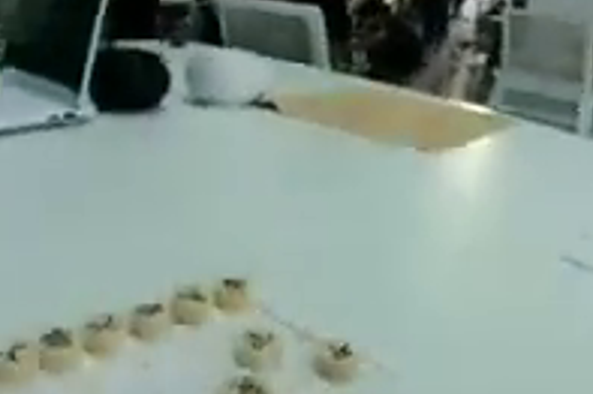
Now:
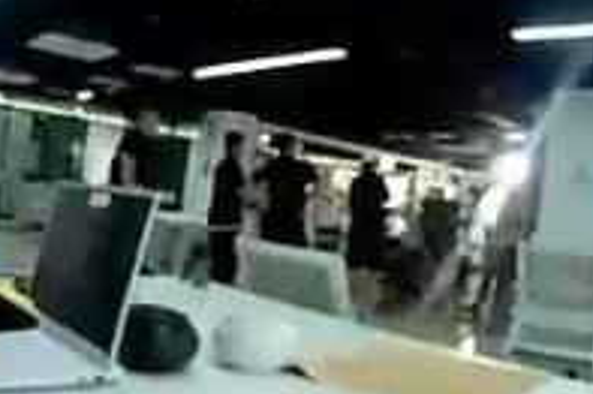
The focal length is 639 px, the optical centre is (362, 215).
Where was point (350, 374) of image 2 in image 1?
[322, 109]
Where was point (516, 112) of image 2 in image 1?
out of view
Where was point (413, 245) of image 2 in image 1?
[405, 19]
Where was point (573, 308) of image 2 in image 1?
[558, 77]
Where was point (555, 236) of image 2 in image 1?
[542, 7]
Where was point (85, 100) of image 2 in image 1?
out of view
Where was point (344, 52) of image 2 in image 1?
out of view
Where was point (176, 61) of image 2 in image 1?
out of view
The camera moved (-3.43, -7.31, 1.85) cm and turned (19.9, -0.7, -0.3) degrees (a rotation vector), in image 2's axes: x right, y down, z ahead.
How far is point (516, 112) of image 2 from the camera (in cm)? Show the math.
In image 1: out of view, so can't triangulate
Depth by eye ~ 522.0 cm
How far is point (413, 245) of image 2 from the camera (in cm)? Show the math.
In image 1: (405, 19)
Lens distortion: too large to triangulate
Depth by eye ~ 516.8 cm
